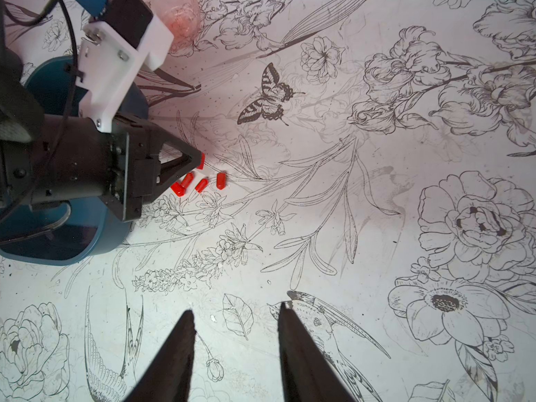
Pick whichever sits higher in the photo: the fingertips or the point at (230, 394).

the fingertips

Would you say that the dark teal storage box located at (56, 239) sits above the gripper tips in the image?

yes

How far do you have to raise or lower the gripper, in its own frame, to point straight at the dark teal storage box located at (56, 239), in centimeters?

down: 11.6 cm

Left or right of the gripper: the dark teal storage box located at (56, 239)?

left

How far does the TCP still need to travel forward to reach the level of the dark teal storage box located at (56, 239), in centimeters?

20.1 cm

